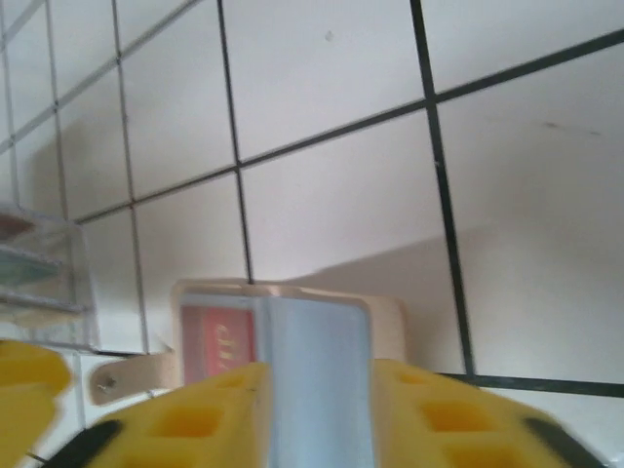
**Question:** what is distance of pixel 129,147 to the camera
**Answer:** 25.3 cm

**Question:** Could you check if the blue panel at 317,361 is closer to the camera than 7 cm?
**Answer:** no

**Question:** Please verify whether the lens is less than 5.3 cm from pixel 573,421.
**Answer:** no

**Question:** Guess how far pixel 341,143 is from the lens.
**Answer:** 16.0 cm

**Question:** Check whether the distance from the camera to pixel 106,62 exceeds 20 cm.
**Answer:** yes

**Question:** Which of pixel 438,177 and pixel 58,129 is at the front, depth-wise?
**Answer:** pixel 438,177

